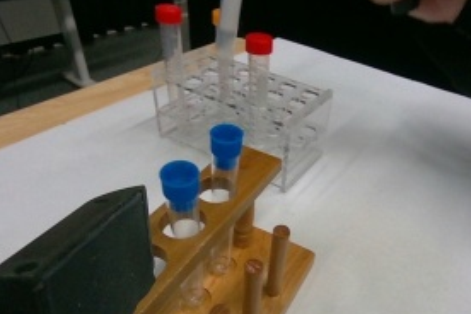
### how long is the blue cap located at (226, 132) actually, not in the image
0.022 metres

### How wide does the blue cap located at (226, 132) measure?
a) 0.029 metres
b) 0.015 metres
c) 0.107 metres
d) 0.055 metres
b) 0.015 metres

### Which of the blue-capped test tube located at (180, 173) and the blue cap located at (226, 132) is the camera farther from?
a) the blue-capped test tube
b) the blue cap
b) the blue cap

